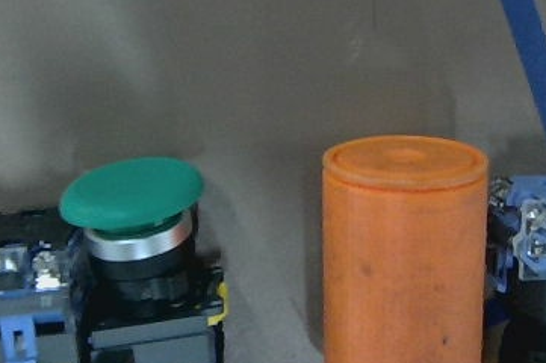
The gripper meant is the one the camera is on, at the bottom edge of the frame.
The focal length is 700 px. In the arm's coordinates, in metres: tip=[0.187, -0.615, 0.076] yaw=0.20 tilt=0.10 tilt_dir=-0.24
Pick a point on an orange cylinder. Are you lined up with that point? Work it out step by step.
Orange cylinder: at (403, 295)
Going straight down, the gripper lands at: (320, 286)
Offset right in the picture ≈ 0.021 m
Offset up in the picture ≈ 0.002 m
Picture right, in the arm's axes = (cos(yaw), sin(yaw)) = (cos(0.20), sin(0.20)) = (0.980, 0.199)
Picture up, in the arm's axes = (-sin(yaw), cos(yaw)) = (-0.199, 0.980)
Move = offset right * picture right + offset up * picture up = 0.021 * (0.980, 0.199) + 0.002 * (-0.199, 0.980) = (0.020, 0.006) m
Goal = tip + move = (0.187, -0.615) + (0.020, 0.006) = (0.207, -0.609) m
Distance to move = sqrt(0.020^2 + 0.006^2) = 0.021 m
Lined up (within 0.02 m)? 0.021 >= 0.02, so no
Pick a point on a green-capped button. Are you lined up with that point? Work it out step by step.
Green-capped button: at (132, 197)
Going straight down, the gripper lands at: (320, 286)
Offset right in the picture ≈ -0.052 m
Offset up in the picture ≈ 0.030 m
Picture right, in the arm's axes = (cos(yaw), sin(yaw)) = (cos(0.20), sin(0.20)) = (0.980, 0.199)
Picture up, in the arm's axes = (-sin(yaw), cos(yaw)) = (-0.199, 0.980)
Move = offset right * picture right + offset up * picture up = -0.052 * (0.980, 0.199) + 0.030 * (-0.199, 0.980) = (-0.057, 0.019) m
Goal = tip + move = (0.187, -0.615) + (-0.057, 0.019) = (0.130, -0.596) m
Distance to move = sqrt((-0.057)^2 + 0.019^2) = 0.060 m
Lined up (within 0.02 m)? 0.060 >= 0.02, so no
